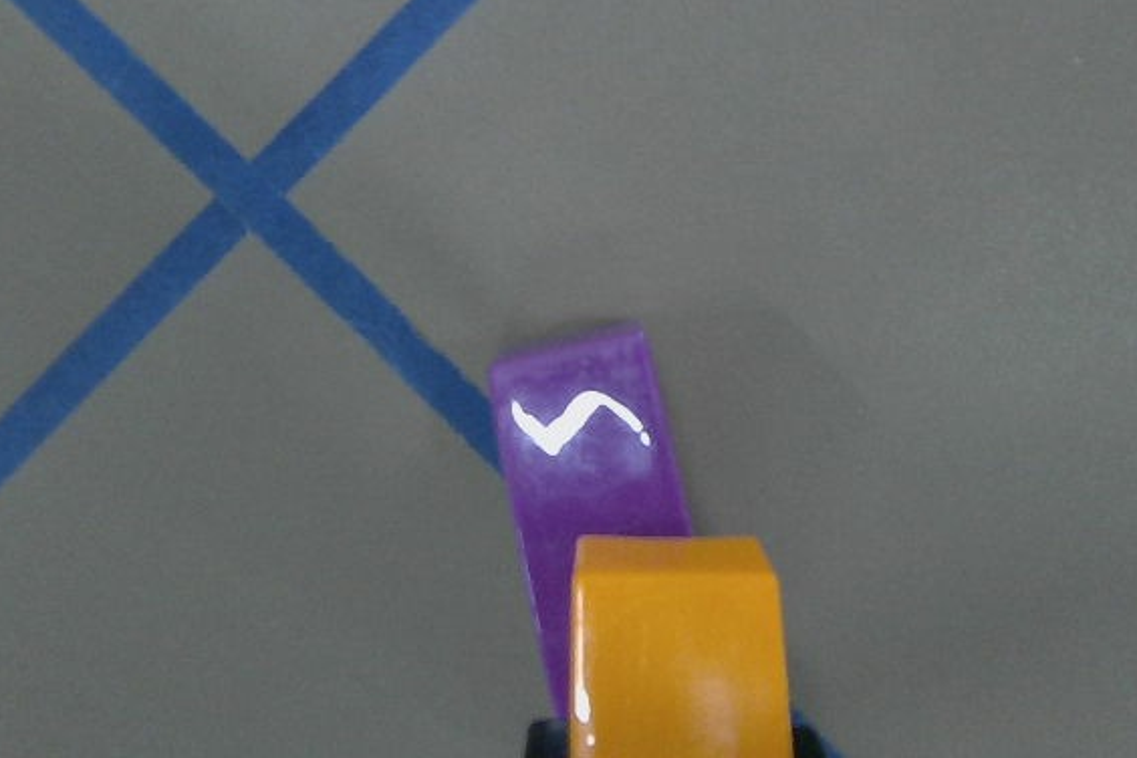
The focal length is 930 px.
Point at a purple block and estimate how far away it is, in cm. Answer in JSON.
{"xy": [595, 456], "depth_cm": 17.2}
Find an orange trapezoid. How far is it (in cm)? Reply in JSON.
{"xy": [676, 648], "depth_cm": 13.6}
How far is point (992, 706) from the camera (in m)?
0.199
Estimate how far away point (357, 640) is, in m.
0.198
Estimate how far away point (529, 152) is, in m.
0.193
